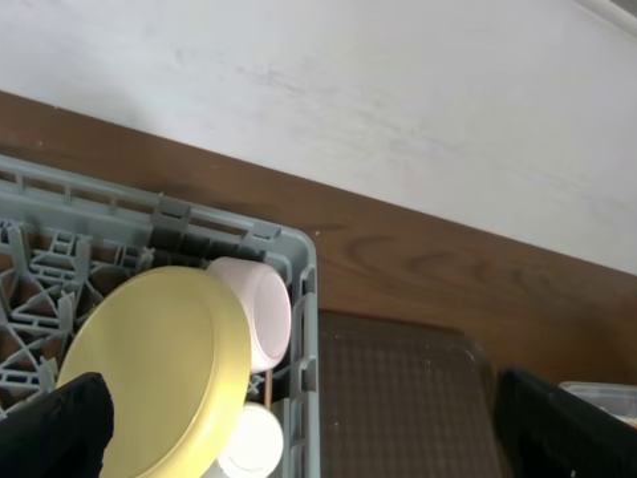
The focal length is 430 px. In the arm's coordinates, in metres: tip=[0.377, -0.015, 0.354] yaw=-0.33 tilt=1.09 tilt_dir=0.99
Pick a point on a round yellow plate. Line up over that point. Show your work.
Round yellow plate: at (163, 337)
Spot straight below the gripper: below the picture
Error right in the picture: about 0.003 m
Error up in the picture: about 0.088 m
Picture right, in the arm's axes = (cos(yaw), sin(yaw)) = (cos(-0.33), sin(-0.33)) = (0.946, -0.324)
Picture up, in the arm's axes = (-sin(yaw), cos(yaw)) = (0.324, 0.946)
Move = error right * picture right + error up * picture up = 0.003 * (0.946, -0.324) + 0.088 * (0.324, 0.946) = (0.031, 0.082) m
Goal = tip + move = (0.377, -0.015) + (0.031, 0.082) = (0.408, 0.067) m
Length of the move = sqrt(0.031^2 + 0.082^2) = 0.088 m
Lined up before moving (within 0.02 m)? 0.088 >= 0.02, so no
